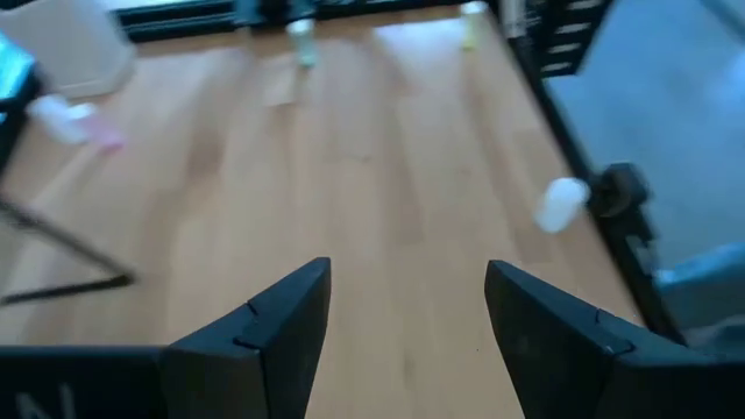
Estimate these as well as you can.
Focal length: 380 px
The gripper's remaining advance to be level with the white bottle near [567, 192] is twenty-six centimetres.
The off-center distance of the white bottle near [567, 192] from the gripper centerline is eighteen centimetres right.
